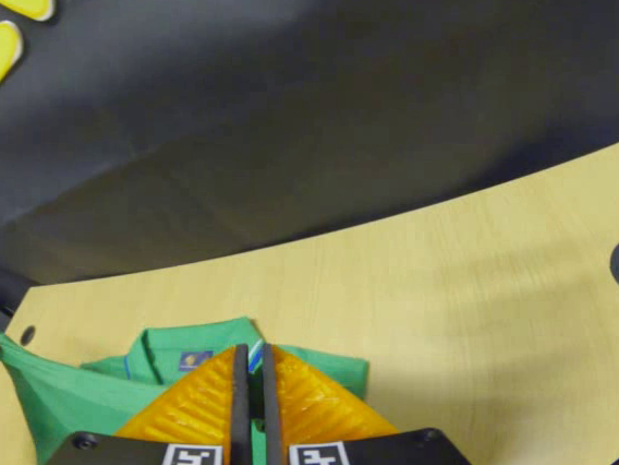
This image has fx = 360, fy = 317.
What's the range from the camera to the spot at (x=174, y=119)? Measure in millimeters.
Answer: About 256 millimeters.
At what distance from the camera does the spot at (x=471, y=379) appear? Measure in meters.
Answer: It's about 0.213 meters away.
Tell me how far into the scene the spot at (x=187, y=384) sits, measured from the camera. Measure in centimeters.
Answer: Looks like 10.5 centimeters.
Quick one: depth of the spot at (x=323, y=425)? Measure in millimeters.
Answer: Roughly 86 millimeters from the viewpoint.
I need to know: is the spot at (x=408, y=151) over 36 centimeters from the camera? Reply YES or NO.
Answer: NO
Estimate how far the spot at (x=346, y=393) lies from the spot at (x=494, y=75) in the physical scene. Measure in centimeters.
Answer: Around 26.1 centimeters.
